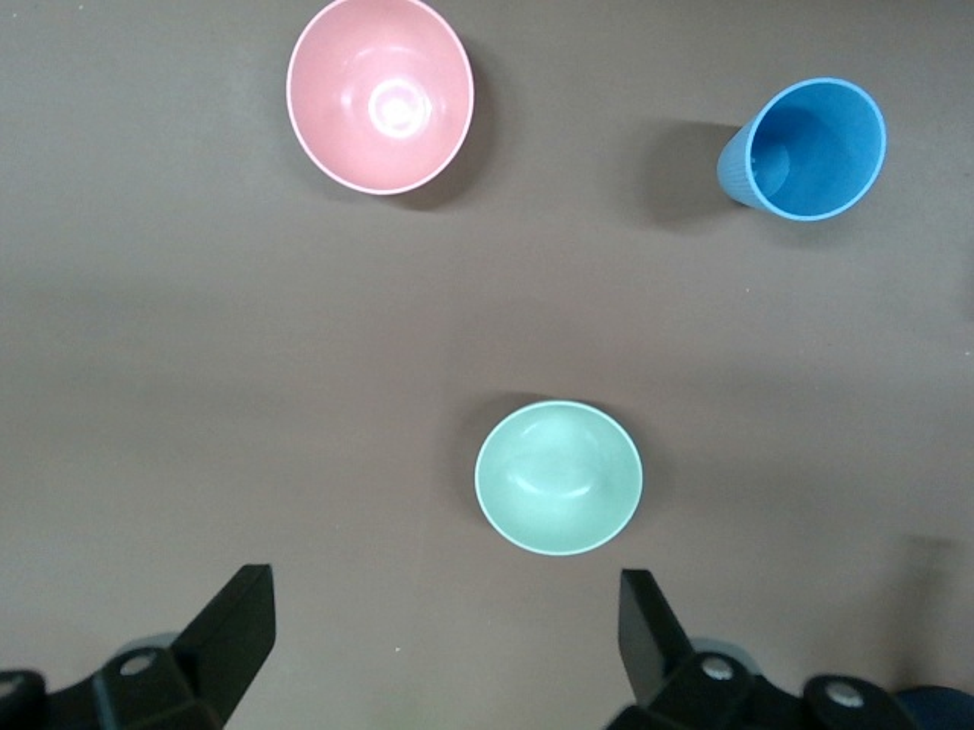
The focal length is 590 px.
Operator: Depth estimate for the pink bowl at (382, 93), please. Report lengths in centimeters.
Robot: It's roughly 46.0 cm from the lens.
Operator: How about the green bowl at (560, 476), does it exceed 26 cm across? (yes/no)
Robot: No
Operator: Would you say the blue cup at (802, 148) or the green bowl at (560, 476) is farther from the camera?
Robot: The green bowl is the more distant one.
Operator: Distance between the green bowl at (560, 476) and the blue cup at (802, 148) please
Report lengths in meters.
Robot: About 0.324 m.
